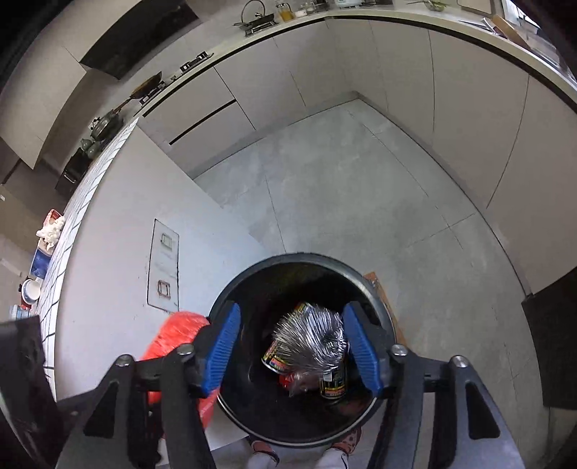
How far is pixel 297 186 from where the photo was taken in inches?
49.67

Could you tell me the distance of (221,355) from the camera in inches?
3.34

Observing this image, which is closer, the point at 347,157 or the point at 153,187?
the point at 153,187

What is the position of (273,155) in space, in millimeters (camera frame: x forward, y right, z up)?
(1479, -118, 660)

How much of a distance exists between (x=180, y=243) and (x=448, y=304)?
0.944 metres

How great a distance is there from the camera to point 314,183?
1225mm

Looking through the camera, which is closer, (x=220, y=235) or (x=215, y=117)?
(x=220, y=235)

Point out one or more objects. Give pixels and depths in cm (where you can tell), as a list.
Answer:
- steel wool ball (312, 343)
- socket panel (164, 267): 38.9 cm

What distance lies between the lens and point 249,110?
1.390 metres

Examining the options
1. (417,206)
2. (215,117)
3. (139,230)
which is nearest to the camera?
(139,230)

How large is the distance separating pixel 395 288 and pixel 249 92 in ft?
4.969

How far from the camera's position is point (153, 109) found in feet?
3.658

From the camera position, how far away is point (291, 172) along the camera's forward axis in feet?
4.384

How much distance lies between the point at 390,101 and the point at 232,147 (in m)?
1.234

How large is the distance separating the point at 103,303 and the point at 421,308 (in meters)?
0.951

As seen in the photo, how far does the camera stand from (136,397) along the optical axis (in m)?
0.050

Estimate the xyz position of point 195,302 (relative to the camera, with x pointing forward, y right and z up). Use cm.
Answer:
(43.7, -20.2, -11.4)

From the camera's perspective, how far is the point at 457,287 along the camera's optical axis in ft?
2.330
